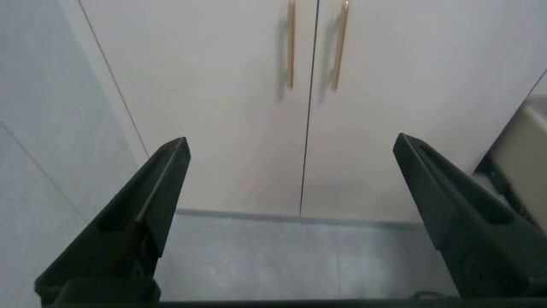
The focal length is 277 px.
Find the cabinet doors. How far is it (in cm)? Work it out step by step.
Pixel: (385, 111)
Opposite edges: (310, 111), (515, 111)
Size in the image = 515 − 310 = 205 px
True size ≈ 38.2 cm
Depth = focal length × true size ÷ size in the image = 277 × 38.2 ÷ 205 = 51.6 cm
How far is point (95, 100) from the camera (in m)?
0.547
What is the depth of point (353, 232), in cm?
88.7
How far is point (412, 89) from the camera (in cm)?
49.6
